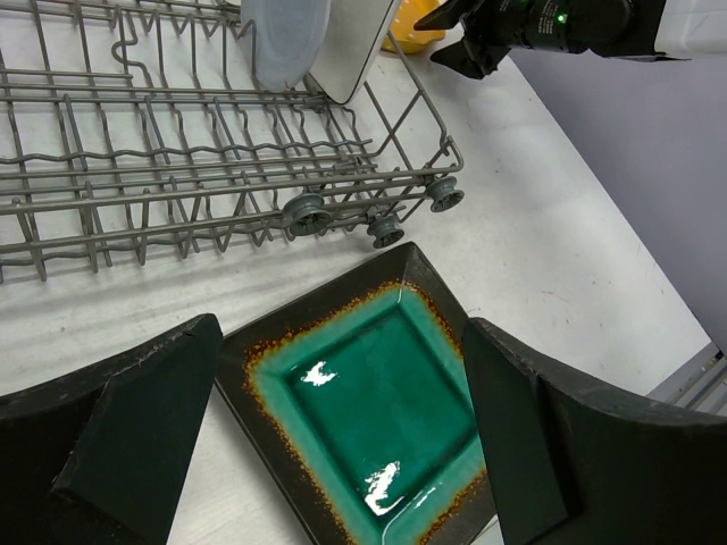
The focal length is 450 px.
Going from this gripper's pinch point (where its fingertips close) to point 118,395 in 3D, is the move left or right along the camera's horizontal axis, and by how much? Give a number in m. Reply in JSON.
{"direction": "left", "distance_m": 0.042}

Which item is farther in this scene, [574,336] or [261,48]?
[574,336]

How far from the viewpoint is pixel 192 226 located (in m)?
0.296

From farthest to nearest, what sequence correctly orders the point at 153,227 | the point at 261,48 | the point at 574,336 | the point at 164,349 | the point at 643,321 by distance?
the point at 643,321 → the point at 574,336 → the point at 261,48 → the point at 153,227 → the point at 164,349

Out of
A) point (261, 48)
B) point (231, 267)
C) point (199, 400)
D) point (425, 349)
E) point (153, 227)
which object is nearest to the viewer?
point (199, 400)

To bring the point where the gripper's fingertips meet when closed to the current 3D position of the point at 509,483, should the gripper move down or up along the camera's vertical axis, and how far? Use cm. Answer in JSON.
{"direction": "down", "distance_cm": 3.2}

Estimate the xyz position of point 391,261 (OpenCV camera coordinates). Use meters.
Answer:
(0.031, -0.013, 0.381)

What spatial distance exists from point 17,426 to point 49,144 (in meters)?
0.340

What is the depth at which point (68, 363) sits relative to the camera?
0.273 meters

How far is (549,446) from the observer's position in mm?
83

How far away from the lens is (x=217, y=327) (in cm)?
15.1

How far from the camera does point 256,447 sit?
283mm

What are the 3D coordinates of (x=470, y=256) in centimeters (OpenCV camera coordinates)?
(11.9, -2.1, 46.0)

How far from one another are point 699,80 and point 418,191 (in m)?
0.407

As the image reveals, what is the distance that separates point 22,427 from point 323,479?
0.834ft

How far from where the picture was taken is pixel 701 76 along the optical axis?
0.551 m

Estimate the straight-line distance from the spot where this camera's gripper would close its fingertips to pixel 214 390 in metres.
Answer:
0.186

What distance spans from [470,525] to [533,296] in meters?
0.245

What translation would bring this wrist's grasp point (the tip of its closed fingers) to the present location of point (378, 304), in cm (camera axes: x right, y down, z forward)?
(2.5, 0.6, 21.7)

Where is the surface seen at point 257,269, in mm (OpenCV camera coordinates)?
(-77, -6, 354)

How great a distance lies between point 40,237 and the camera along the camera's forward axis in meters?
0.296

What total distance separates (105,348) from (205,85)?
261 mm

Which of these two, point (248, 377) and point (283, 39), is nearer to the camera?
point (248, 377)

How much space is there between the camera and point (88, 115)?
351mm

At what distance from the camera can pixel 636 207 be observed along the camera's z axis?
643 mm

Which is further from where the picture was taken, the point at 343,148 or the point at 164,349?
the point at 343,148

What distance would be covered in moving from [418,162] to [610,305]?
0.281m
